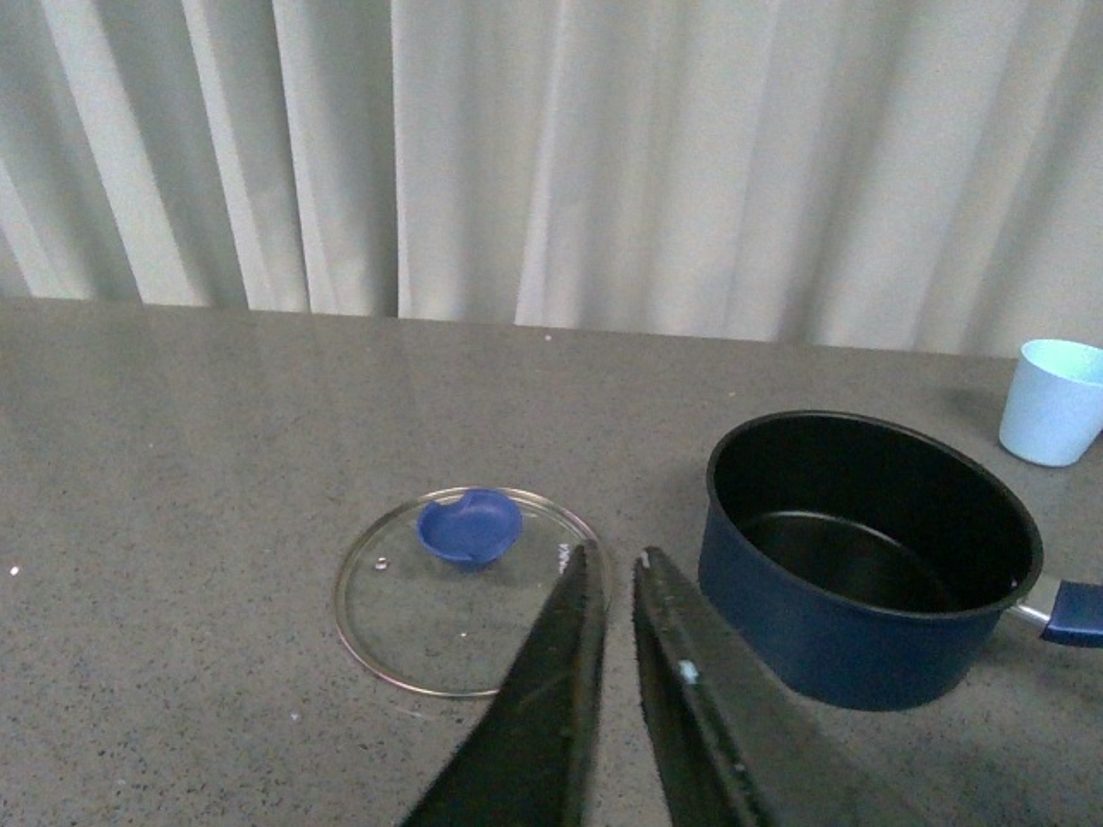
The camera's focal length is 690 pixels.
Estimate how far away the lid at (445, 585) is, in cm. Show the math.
Real span ≈ 12.4 cm
Opposite edges: (383, 678), (510, 490)
Span in pixels = √((510 − 383)² + (678 − 490)²) = 227 px
Distance = focal length × real span / span in pixels = 690 × 12.4 / 227 = 37.7 cm
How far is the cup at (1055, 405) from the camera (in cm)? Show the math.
Real span ≈ 10.1 cm
Opposite edges: (1043, 463), (1070, 342)
Span in pixels = √((1070 − 1043)² + (463 − 342)²) = 124 px
Distance = focal length × real span / span in pixels = 690 × 10.1 / 124 = 56.2 cm
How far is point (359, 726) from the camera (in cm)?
33.6
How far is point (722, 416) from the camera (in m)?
0.593
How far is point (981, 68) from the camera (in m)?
0.557
